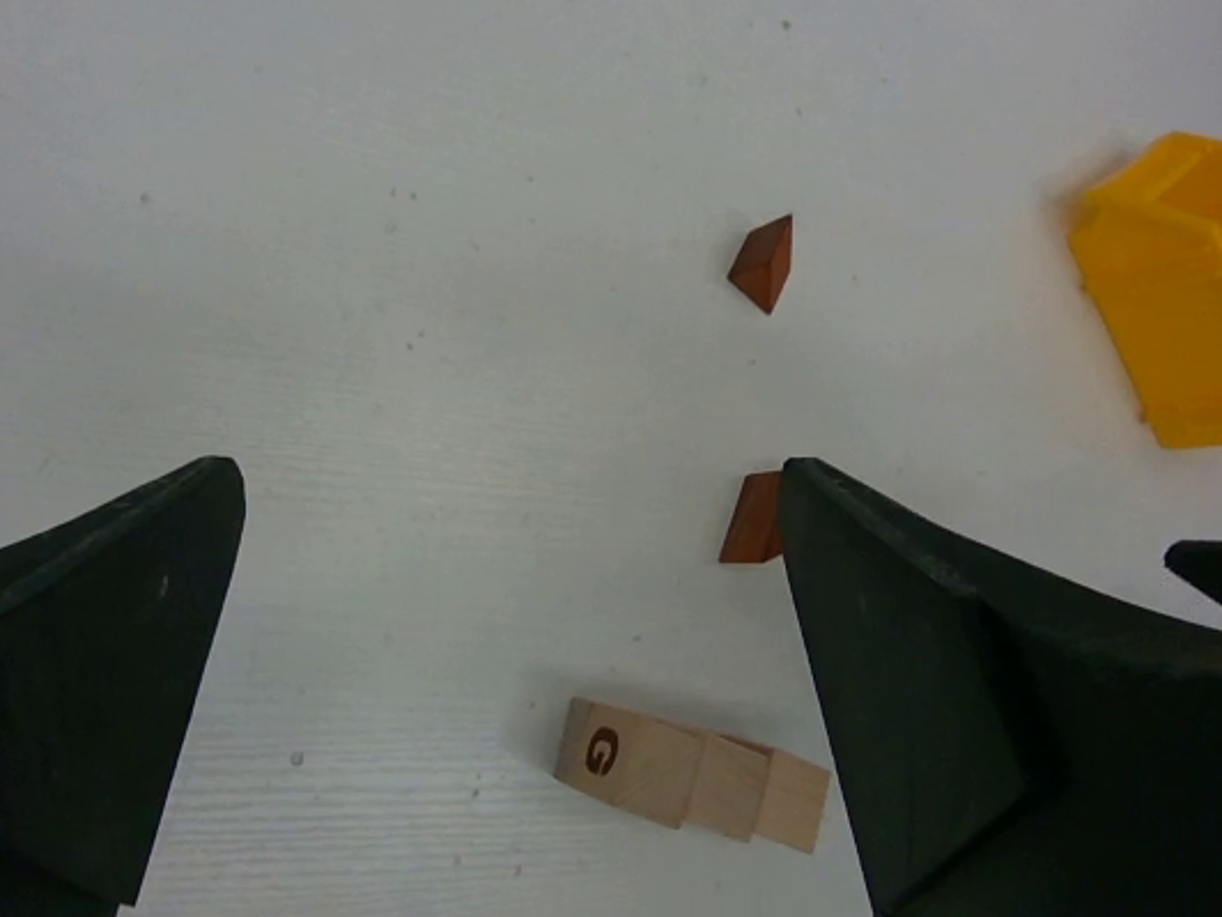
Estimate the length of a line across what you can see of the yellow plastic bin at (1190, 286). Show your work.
Physical size ≈ 19.7 cm
Edge pixels: (1168, 136), (1168, 447)
Apparent size = 447 - 136 = 311 px
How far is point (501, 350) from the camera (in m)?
0.36
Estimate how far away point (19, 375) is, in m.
0.28
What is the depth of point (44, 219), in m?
0.29
